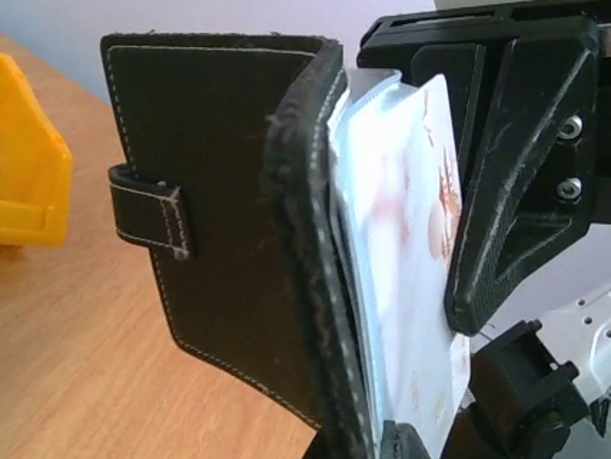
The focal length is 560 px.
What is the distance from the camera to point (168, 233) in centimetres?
10.8

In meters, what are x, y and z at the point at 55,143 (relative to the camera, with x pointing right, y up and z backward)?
(-0.179, 0.061, -0.425)

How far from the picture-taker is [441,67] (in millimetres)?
157

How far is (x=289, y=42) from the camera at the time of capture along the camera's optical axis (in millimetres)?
86

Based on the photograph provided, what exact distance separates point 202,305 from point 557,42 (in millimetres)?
111

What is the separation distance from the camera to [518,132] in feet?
0.444

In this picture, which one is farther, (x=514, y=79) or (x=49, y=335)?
(x=49, y=335)

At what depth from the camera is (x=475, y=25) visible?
6.42 inches

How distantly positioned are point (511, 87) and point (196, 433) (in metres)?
0.319

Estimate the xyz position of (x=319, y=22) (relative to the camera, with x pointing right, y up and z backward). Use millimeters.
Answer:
(18, 237, -653)

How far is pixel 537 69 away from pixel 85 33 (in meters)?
0.690

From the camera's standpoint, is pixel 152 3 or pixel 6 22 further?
pixel 6 22

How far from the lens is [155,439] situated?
359mm

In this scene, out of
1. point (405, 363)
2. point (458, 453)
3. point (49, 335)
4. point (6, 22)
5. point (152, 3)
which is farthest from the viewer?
point (6, 22)

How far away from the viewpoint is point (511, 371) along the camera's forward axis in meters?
0.407

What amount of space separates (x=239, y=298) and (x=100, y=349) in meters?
0.324

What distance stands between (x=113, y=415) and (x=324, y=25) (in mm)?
479

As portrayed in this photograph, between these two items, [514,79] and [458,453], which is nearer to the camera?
[514,79]

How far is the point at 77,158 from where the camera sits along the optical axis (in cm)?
58.0

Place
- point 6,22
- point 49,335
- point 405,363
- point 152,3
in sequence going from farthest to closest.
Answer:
1. point 6,22
2. point 152,3
3. point 49,335
4. point 405,363

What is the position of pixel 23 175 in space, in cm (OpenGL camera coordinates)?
(-21.3, 4.1, -44.9)

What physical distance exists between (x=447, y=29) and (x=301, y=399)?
118 millimetres

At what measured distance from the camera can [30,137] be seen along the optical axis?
44.7 cm
